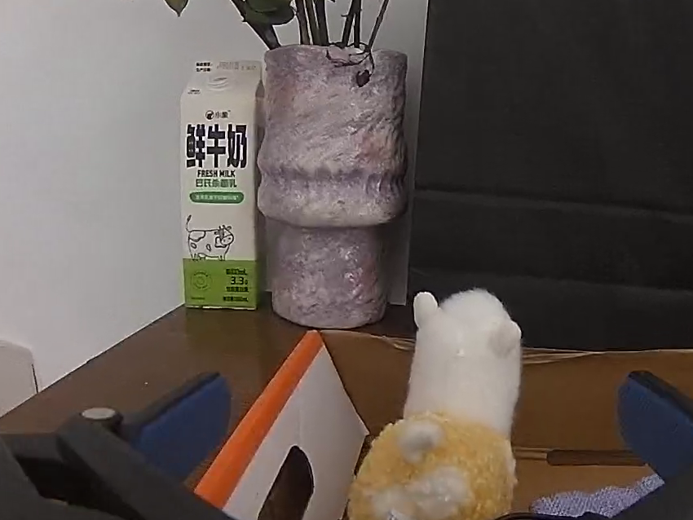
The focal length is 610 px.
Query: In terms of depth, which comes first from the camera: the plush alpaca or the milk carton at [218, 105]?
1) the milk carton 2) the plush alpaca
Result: 2
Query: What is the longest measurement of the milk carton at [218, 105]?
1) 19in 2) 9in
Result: 2
